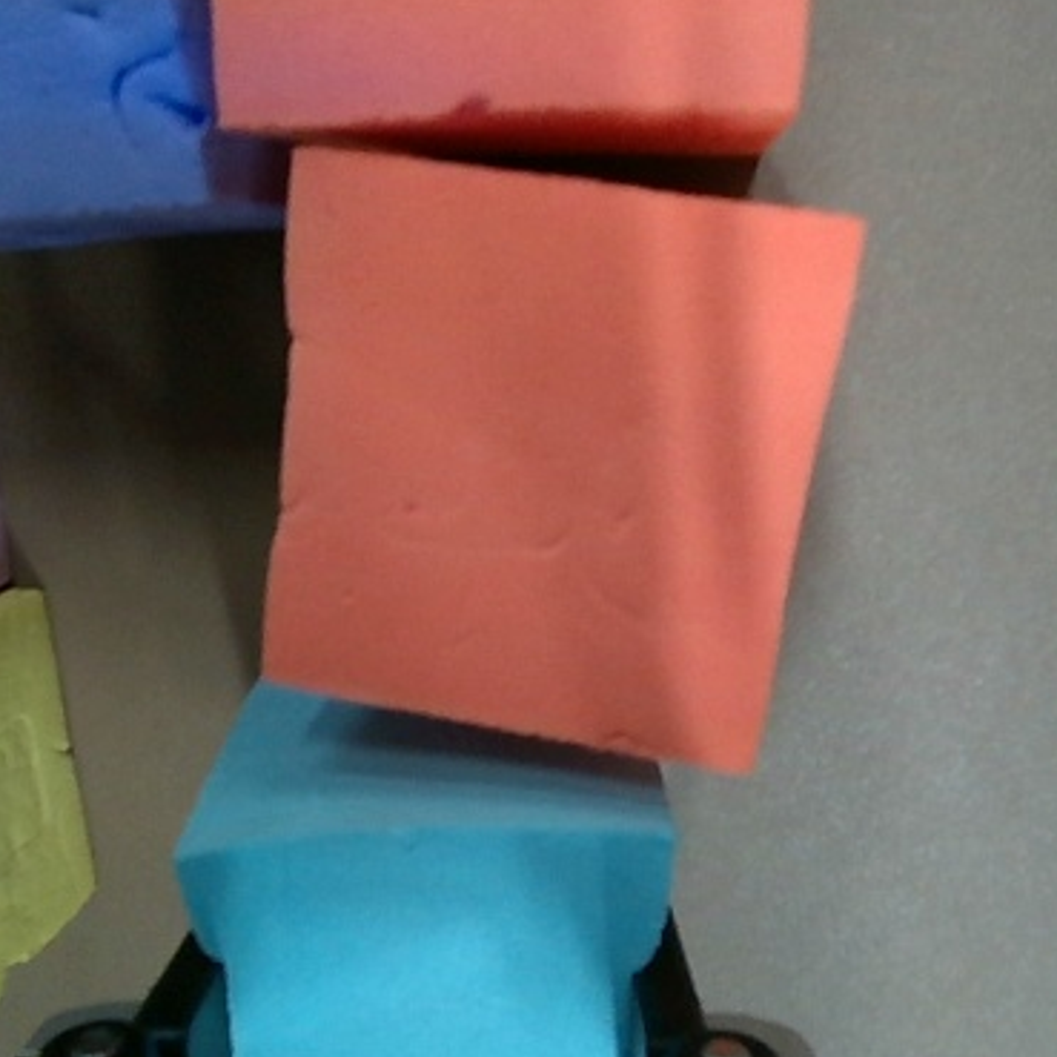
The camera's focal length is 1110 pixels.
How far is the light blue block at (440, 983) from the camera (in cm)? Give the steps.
Physical size ~ 5.3 cm
Opposite edges: (209, 955), (636, 1007)
Size in the image = sqrt((636 - 209)**2 + (1007 - 955)**2) = 430 px
Distance from the camera = focal length * physical size / size in the image = 1110 * 5.3 / 430 = 13.7 cm
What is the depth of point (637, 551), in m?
0.119
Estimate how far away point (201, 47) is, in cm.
11.4
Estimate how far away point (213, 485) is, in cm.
18.8
